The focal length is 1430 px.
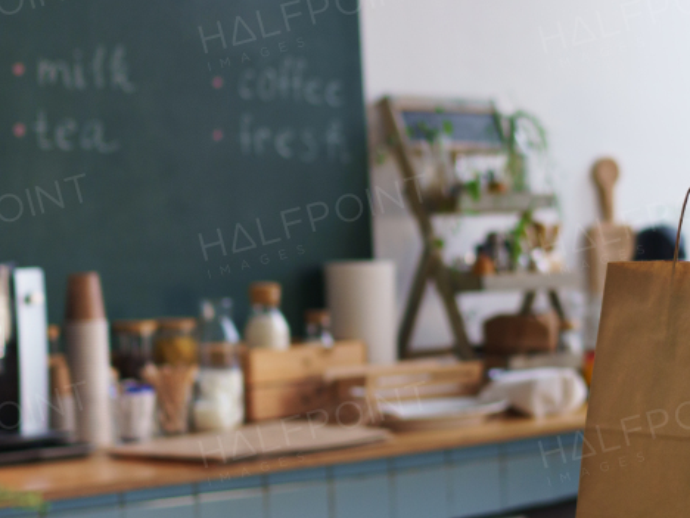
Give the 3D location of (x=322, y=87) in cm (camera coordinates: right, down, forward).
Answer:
(-5, -40, 342)

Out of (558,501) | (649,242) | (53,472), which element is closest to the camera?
(53,472)

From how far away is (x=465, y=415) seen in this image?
9.42 feet

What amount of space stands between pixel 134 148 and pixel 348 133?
54 centimetres

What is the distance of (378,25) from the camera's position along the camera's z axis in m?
3.51

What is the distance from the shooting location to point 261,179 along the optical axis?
3332 millimetres

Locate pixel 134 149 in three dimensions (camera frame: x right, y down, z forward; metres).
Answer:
(-0.44, -0.23, 3.17)

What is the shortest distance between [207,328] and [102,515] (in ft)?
2.36

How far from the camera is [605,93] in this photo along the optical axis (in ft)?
12.9

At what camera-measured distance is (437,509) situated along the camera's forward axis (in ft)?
8.93

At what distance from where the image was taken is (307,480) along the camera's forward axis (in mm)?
2562

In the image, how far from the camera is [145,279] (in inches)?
125

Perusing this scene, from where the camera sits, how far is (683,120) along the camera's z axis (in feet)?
13.5

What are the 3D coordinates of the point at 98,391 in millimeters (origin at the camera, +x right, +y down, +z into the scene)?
(-466, 256, 2810)

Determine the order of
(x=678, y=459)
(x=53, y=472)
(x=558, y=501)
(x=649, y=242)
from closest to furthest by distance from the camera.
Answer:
1. (x=678, y=459)
2. (x=53, y=472)
3. (x=558, y=501)
4. (x=649, y=242)

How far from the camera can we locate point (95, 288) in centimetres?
289

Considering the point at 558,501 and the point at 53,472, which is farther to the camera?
the point at 558,501

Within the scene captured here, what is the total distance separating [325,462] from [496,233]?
3.77 ft

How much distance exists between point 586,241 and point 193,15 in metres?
1.17

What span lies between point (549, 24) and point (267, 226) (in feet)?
3.37

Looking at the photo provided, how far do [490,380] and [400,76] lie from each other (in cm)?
80

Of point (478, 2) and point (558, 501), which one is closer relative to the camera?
point (558, 501)

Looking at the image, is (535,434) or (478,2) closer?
(535,434)
